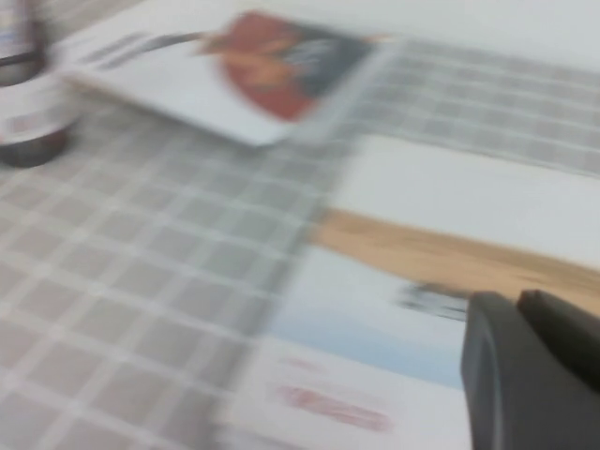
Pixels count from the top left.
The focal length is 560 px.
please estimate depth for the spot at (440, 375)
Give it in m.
approximately 0.320 m

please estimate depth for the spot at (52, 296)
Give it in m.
approximately 0.391 m

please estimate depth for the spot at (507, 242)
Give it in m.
approximately 0.399 m

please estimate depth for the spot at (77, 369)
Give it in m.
approximately 0.347 m

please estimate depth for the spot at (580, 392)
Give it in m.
approximately 0.081 m

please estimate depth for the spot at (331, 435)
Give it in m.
approximately 0.295 m

